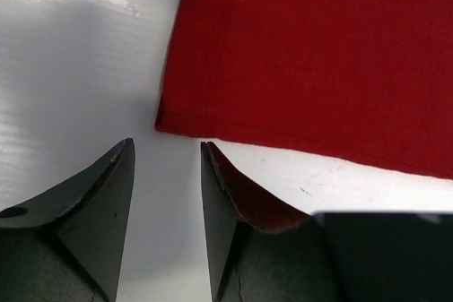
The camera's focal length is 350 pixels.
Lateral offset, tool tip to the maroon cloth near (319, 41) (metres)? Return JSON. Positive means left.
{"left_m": -0.073}
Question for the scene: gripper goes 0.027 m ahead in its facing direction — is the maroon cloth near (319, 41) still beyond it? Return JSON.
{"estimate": true}
